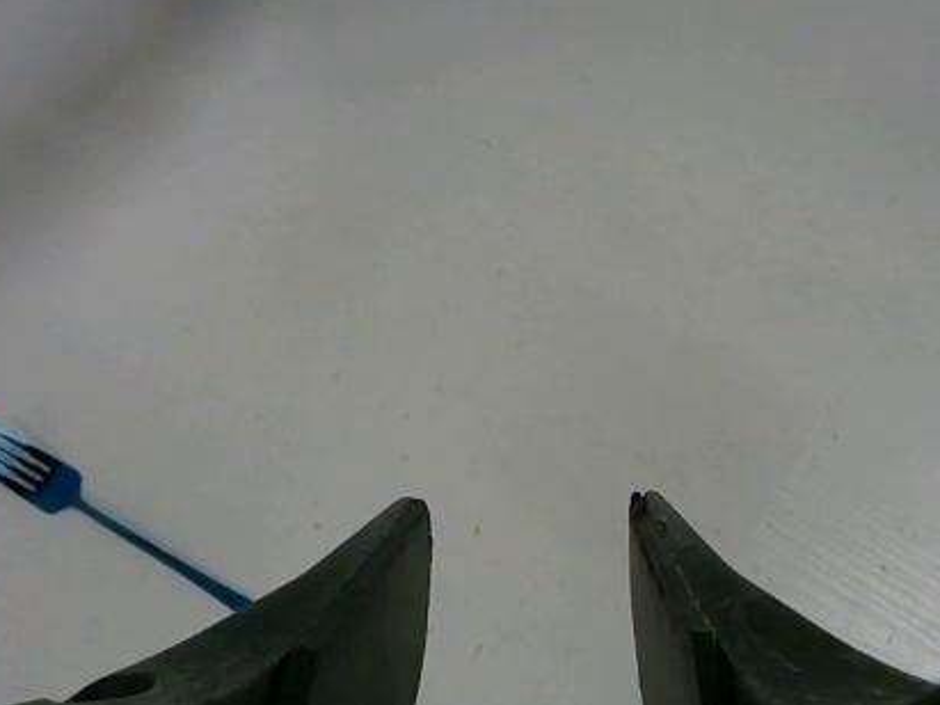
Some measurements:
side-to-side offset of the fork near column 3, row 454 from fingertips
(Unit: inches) Left by 10.2 inches.
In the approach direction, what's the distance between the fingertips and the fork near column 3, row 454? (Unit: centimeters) Around 17.4 centimeters.
